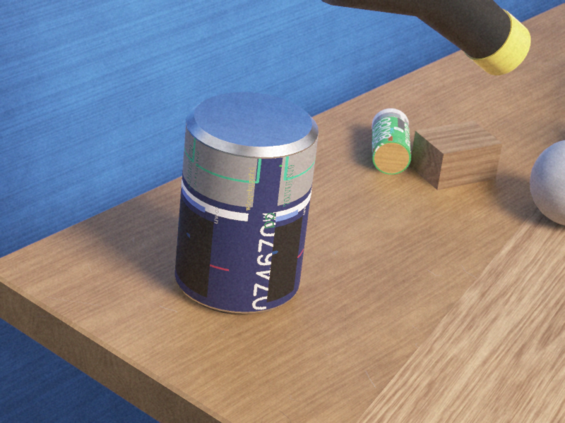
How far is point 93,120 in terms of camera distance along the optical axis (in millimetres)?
1091

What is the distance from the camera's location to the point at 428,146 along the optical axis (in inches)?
39.94

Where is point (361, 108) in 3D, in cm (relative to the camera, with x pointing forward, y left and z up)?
(110.9, -5.8, 7.6)

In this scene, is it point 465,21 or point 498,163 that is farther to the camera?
point 498,163

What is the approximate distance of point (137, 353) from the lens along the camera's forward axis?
2.696ft

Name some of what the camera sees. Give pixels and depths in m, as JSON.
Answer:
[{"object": "battery", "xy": [390, 142], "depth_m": 1.013}]

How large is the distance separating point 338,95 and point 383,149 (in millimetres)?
324

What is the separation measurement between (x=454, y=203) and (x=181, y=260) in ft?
0.730

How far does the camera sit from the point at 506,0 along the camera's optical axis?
1.504 metres

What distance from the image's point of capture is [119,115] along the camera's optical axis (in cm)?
111.2

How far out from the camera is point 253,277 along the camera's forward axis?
84.6 centimetres

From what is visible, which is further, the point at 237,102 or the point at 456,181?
the point at 456,181

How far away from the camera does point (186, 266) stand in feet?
2.821

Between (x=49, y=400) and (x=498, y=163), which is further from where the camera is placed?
(x=49, y=400)

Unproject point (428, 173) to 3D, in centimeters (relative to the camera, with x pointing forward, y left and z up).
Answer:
(102.0, -9.9, 2.6)

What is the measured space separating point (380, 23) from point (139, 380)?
1.990 feet

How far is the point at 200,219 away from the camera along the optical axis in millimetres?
837

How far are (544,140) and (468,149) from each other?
0.108m
